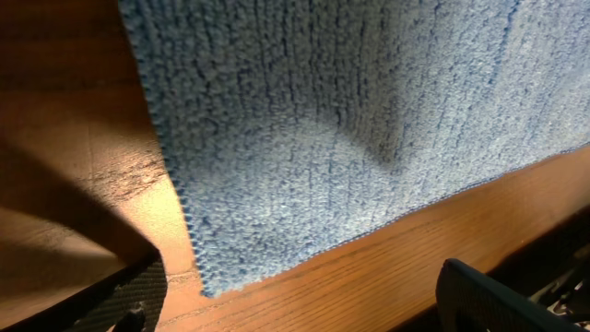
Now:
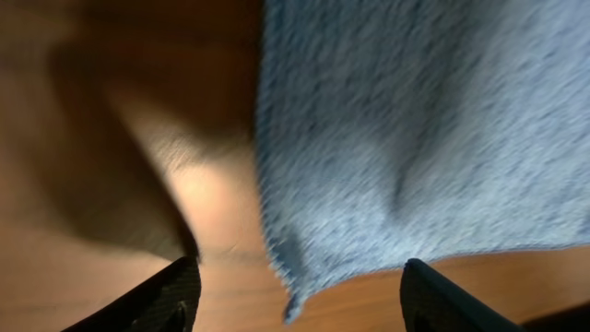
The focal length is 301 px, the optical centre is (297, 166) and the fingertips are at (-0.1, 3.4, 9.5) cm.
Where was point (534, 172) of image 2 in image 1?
[463, 118]
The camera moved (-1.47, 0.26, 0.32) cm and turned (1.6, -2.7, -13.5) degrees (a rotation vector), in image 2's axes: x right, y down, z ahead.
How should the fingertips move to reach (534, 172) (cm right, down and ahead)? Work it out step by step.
Same point in image 1: (463, 118)
Lens distortion: small
With the camera's turn undone = (463, 118) rotated by (-1.6, 2.7, 13.5) degrees = (487, 168)
Parallax in x = 487 − 534 = -47 px
Pixels from centre = 487 − 297 = 190 px
Depth = (focal length × move right − pixels from centre × move ahead) ÷ parallax = (301 × (-1.47) − 190 × 0.32) ÷ (-47) = (-442.47 − 60.8) ÷ (-47) = -503.27 ÷ (-47) = 10.7 cm
Right of the camera ≈ 8.6 cm
Down from the camera ≈ 0.2 cm
Offset = (right, down, depth) − fingertips = (8.6, 0.2, 10.7) − (-0.1, 3.4, 9.5) = (8.7, -3.2, 1.2) cm
Between the fingers? no
